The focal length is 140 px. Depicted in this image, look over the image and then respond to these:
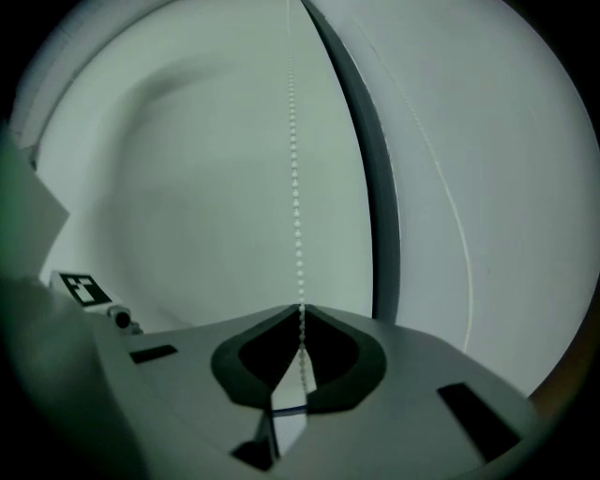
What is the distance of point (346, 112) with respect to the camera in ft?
0.637

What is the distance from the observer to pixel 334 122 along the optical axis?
195 mm

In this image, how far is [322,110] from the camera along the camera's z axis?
7.57 inches

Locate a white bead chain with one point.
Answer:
[295, 188]
